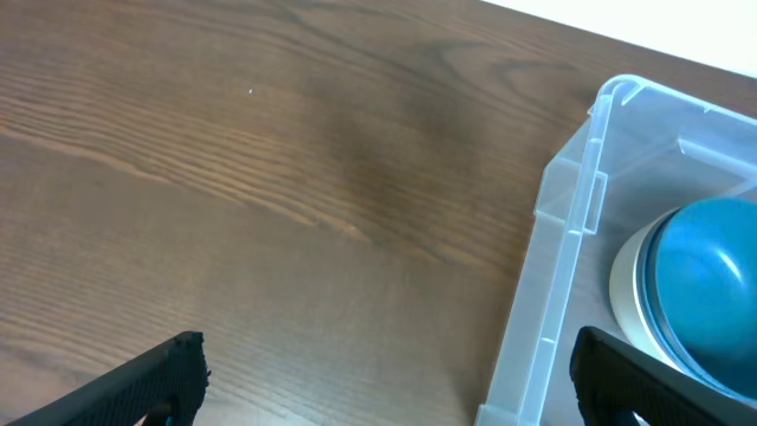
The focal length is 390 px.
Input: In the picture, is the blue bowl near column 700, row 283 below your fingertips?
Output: No.
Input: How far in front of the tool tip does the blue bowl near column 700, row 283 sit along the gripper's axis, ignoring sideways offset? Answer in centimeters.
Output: About 23.6 cm.
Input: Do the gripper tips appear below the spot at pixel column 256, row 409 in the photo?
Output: No.
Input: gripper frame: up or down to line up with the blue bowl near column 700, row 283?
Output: Down.
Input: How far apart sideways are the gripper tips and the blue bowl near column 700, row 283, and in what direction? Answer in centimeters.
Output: Right by 31.5 cm.
